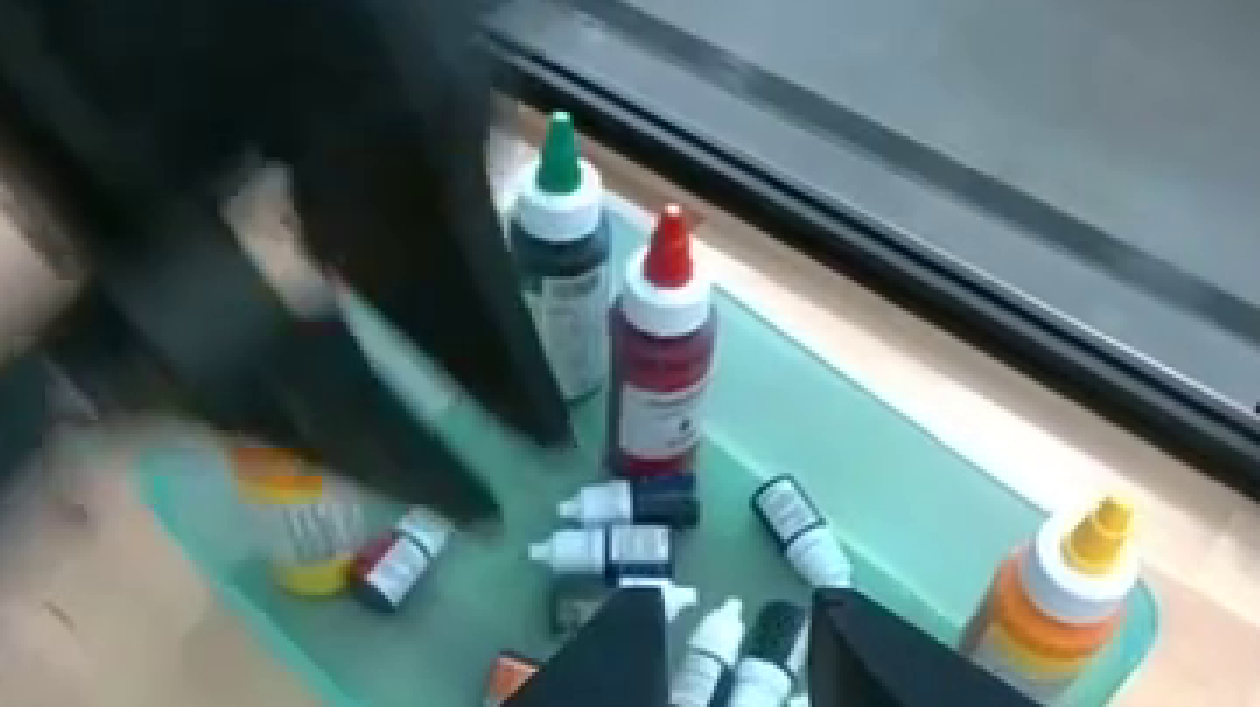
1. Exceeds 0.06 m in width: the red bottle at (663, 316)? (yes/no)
No.
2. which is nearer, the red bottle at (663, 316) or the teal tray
red bottle
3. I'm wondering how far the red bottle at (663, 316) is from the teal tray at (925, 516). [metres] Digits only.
0.139
